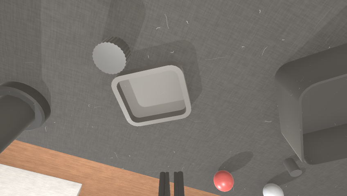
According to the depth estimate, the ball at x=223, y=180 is 371 mm from the camera.
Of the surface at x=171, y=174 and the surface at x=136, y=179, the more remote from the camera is the surface at x=136, y=179.
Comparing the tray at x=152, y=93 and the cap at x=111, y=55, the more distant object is the tray.
